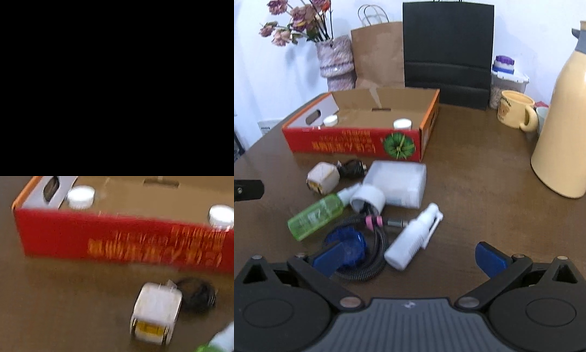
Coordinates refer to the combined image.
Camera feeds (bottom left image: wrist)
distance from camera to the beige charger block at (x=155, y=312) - 29.5 centimetres.
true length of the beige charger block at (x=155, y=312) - 5.7 centimetres.
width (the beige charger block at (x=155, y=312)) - 4.1 centimetres.
